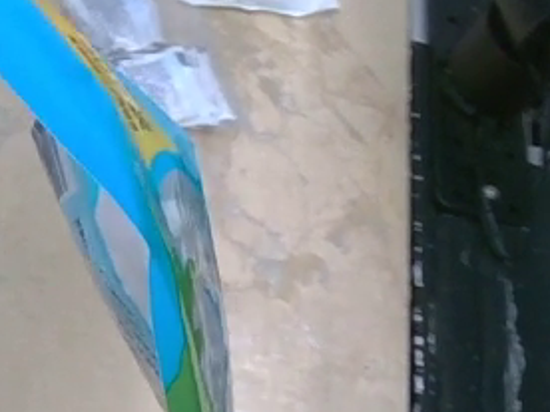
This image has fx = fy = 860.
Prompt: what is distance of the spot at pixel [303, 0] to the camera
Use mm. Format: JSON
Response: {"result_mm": 577}

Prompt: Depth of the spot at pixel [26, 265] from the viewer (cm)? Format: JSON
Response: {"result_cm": 43.1}

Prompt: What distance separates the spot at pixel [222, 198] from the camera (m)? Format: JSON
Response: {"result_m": 0.490}

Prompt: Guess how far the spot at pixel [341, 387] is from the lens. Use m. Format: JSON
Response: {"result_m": 0.461}

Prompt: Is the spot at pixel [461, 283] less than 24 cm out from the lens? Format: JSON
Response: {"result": false}

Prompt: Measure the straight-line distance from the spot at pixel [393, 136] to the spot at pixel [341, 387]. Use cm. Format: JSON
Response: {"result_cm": 17.7}

